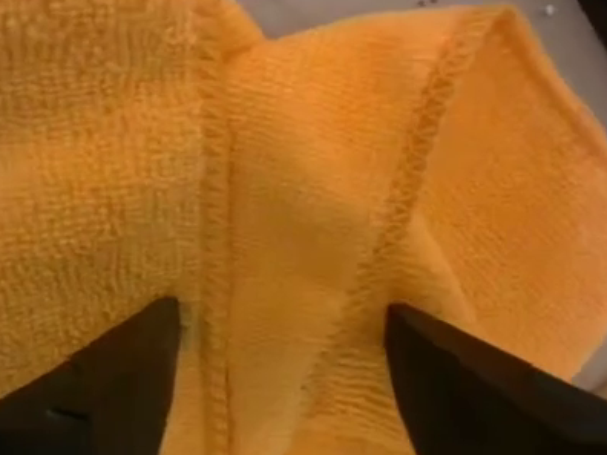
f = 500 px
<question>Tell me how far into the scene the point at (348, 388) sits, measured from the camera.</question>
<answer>~4.4 inches</answer>
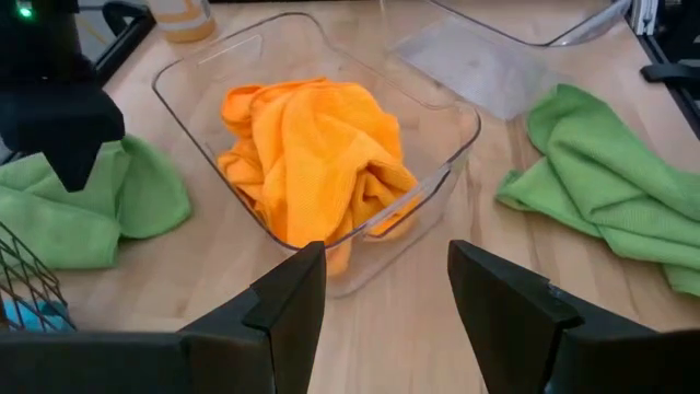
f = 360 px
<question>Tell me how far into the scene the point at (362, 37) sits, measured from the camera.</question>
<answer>~20.5 inches</answer>
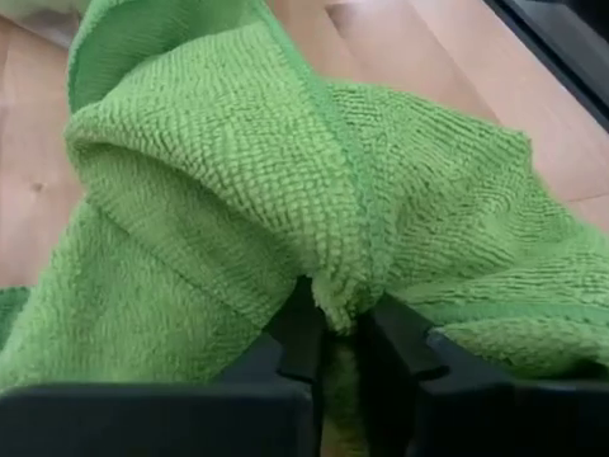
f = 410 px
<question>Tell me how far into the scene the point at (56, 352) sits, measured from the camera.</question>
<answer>~3.6 inches</answer>
